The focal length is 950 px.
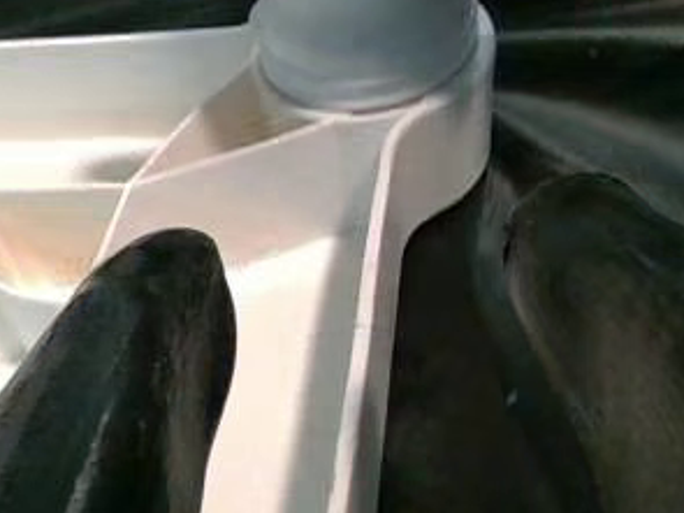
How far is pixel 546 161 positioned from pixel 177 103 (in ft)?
0.281

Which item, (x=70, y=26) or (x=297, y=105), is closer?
(x=297, y=105)

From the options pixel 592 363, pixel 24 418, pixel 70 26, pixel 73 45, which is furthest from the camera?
pixel 70 26

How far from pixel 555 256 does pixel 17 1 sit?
9.23 inches

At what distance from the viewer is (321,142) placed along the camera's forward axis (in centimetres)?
18.6

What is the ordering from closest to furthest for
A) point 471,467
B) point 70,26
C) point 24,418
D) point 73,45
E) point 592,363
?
1. point 24,418
2. point 592,363
3. point 471,467
4. point 73,45
5. point 70,26

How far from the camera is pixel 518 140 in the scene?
225 millimetres

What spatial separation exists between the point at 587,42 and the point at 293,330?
117 mm

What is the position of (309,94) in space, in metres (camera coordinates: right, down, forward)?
(-0.007, -0.033, 0.192)

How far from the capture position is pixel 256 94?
20.3 cm

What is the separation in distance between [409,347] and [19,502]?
0.132 meters

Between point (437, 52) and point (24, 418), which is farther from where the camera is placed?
point (437, 52)

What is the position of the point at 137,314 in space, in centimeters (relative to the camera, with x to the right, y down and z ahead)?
(-1.7, 0.5, 7.7)

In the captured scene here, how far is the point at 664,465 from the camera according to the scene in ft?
0.242

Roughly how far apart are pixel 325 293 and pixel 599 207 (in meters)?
0.100

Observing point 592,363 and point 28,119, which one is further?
point 28,119

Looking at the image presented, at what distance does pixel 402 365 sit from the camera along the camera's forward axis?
0.185m

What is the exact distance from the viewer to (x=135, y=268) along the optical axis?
0.086 metres

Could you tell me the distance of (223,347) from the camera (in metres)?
0.094

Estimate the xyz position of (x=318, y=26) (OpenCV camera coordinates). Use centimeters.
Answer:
(-0.5, -4.5, 18.2)

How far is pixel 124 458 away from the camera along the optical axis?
64 millimetres

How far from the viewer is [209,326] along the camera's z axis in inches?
3.49
